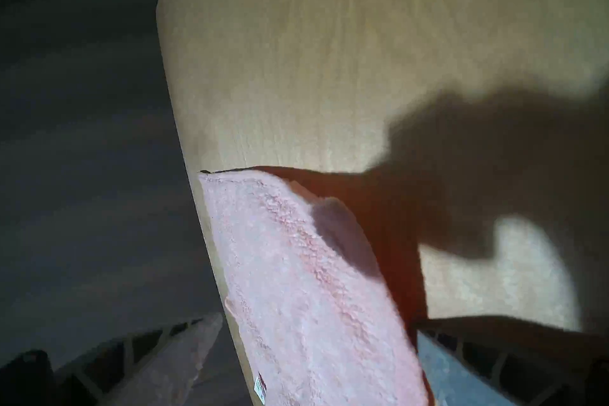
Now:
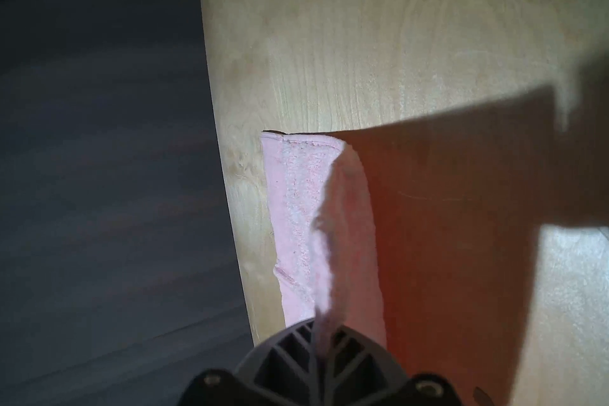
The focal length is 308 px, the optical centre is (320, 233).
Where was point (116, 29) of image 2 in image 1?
[103, 96]
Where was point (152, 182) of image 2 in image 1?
[151, 244]
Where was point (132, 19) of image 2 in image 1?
[117, 86]
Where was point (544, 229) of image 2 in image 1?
moved
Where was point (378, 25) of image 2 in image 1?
[297, 111]
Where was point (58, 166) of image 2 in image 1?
[55, 236]
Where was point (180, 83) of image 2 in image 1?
[172, 145]
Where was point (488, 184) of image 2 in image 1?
hidden
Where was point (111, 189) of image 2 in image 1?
[110, 254]
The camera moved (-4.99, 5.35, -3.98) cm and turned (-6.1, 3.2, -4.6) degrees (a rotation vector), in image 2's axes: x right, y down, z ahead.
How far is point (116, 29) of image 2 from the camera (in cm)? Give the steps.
In image 1: (103, 96)
Lens distortion: too large to triangulate
Estimated depth ≈ 72.6 cm
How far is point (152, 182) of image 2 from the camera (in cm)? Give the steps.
In image 1: (151, 244)
Lens distortion: too large to triangulate
Estimated depth ≈ 95.3 cm
